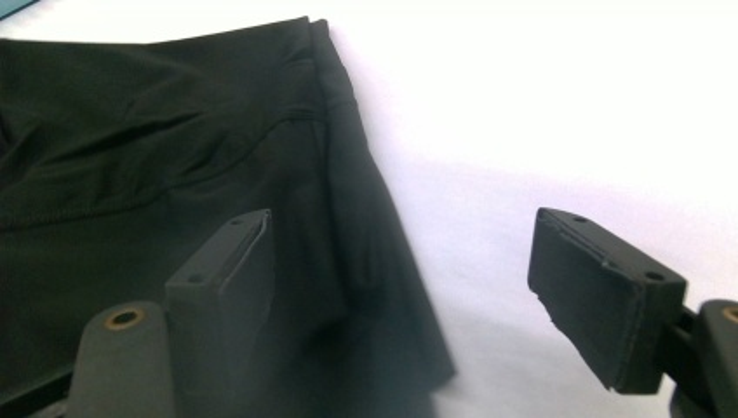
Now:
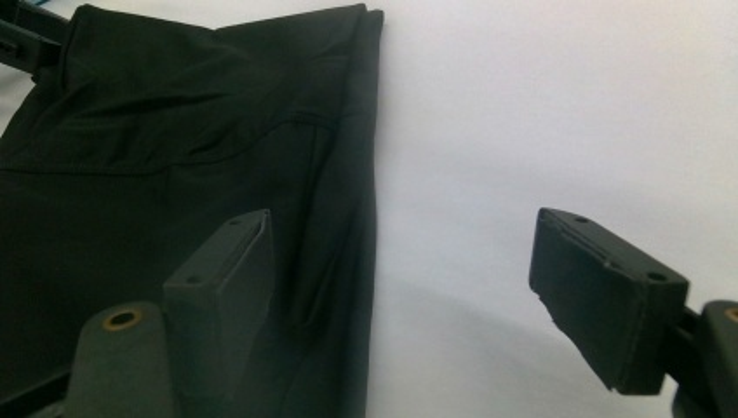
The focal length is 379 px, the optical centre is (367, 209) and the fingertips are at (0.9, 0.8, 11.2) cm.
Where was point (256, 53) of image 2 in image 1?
[214, 68]
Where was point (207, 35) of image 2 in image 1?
[145, 54]
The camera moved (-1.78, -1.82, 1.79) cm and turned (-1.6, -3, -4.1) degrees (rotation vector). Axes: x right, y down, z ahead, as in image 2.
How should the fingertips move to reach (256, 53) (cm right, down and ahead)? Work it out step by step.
Same point in image 1: (214, 68)
Lens distortion: too large to triangulate
Depth ≈ 23.9 cm
Right of the camera ≈ -7.0 cm
Down from the camera ≈ -10.0 cm
From the fingertips = (right, down, depth) − fingertips = (-7.0, -10.0, 23.9) − (0.9, 0.8, 11.2) = (-7.9, -10.8, 12.7) cm
Between the fingers? no
